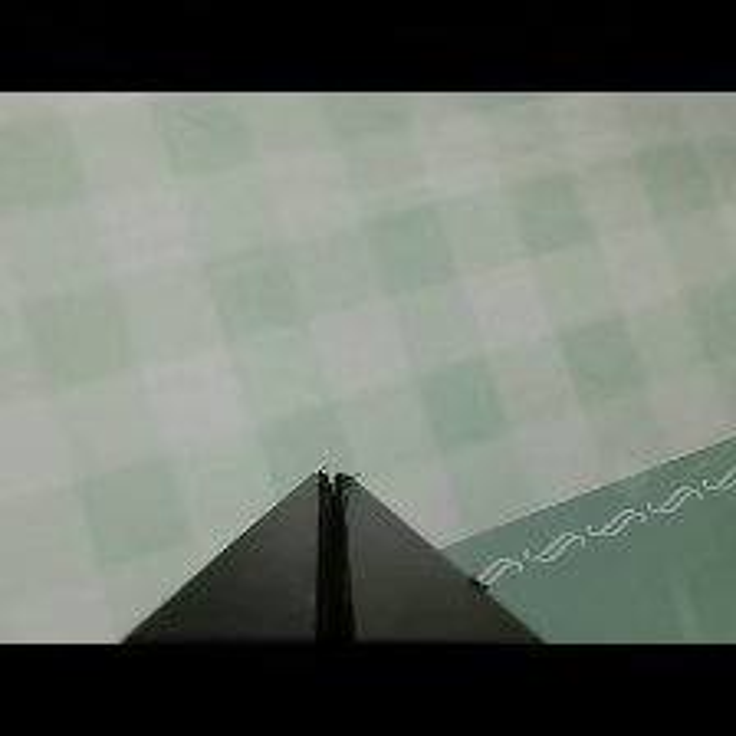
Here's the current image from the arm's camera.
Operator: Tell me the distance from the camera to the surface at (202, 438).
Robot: 13.2 inches
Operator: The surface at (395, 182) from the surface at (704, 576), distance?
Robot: 9.5 inches
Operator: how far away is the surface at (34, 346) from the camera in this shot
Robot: 12.8 inches
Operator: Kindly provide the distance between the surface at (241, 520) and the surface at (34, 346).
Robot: 4.4 inches
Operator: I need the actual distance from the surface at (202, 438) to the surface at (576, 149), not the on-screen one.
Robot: 9.4 inches
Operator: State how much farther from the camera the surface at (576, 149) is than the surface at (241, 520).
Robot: 2.6 inches
